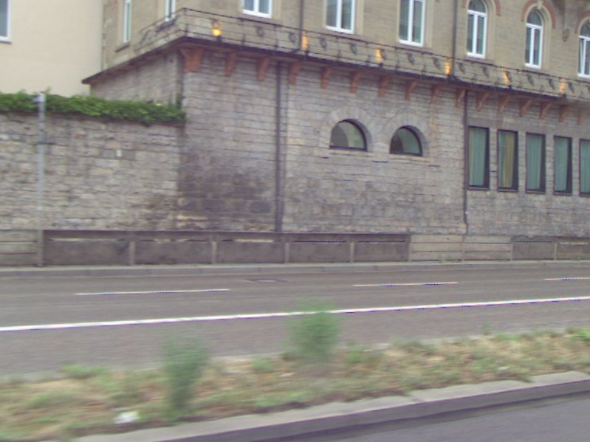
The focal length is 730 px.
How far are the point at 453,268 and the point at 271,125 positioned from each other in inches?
289

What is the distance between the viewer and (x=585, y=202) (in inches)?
1251

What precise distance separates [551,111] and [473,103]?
14.9 ft

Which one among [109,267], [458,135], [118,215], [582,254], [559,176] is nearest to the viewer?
[109,267]

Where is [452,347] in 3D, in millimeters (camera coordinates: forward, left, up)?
(7064, -1499, -1164)

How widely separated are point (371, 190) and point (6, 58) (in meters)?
15.4

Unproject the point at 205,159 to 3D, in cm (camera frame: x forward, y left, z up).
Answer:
(2196, 272, 179)

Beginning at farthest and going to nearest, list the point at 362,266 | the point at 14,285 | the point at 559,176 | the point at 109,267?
1. the point at 559,176
2. the point at 362,266
3. the point at 109,267
4. the point at 14,285

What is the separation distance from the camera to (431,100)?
2683cm

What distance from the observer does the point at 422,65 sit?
2674 cm

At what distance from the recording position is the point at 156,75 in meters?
22.9

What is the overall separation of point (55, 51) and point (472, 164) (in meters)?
17.4

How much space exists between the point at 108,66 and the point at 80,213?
8125 mm

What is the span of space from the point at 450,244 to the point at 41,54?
17997mm

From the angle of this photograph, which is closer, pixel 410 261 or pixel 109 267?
pixel 109 267

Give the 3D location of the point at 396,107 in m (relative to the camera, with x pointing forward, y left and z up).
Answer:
(25.93, -3.59, 3.86)

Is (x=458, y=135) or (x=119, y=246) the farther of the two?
(x=458, y=135)

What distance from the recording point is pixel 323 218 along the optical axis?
24057 mm

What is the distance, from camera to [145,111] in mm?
21124

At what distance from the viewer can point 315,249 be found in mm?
19636

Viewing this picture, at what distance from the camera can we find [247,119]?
22792mm

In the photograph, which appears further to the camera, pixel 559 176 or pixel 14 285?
pixel 559 176

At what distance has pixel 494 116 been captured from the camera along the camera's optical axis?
28795mm
